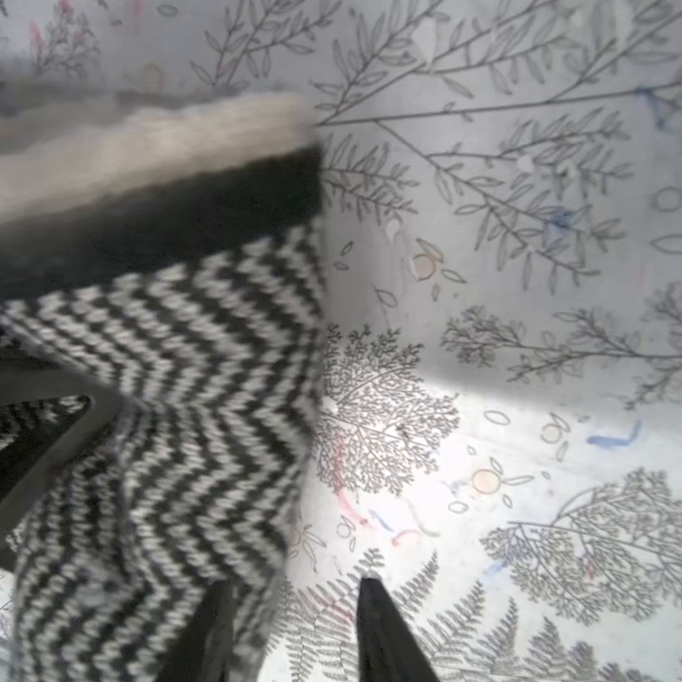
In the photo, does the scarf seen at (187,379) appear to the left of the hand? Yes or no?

Yes

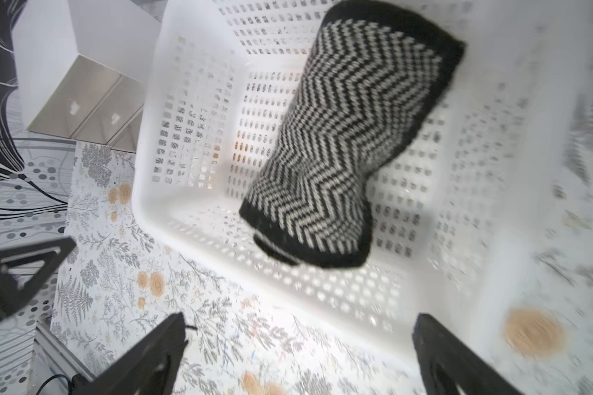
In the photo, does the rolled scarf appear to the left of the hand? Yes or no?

No

